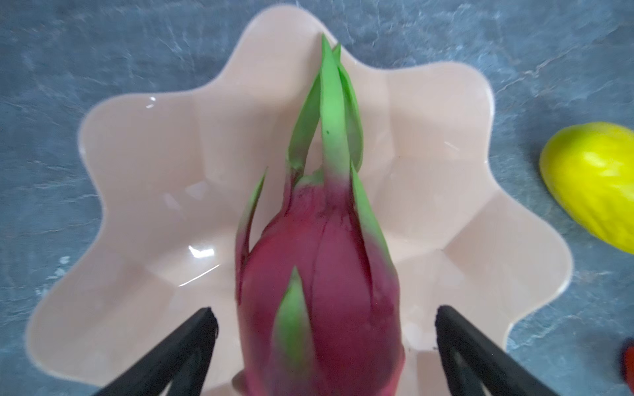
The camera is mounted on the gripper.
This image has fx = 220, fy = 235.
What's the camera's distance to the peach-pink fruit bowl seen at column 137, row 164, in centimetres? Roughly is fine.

About 12 centimetres.

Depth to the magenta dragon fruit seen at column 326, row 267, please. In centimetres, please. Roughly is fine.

Roughly 9 centimetres from the viewpoint.

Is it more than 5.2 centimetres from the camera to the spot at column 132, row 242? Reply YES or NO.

YES

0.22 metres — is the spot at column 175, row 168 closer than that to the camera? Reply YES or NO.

YES

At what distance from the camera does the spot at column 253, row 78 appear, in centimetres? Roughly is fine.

12 centimetres, roughly.

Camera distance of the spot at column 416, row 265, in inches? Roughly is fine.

Close to 6 inches.

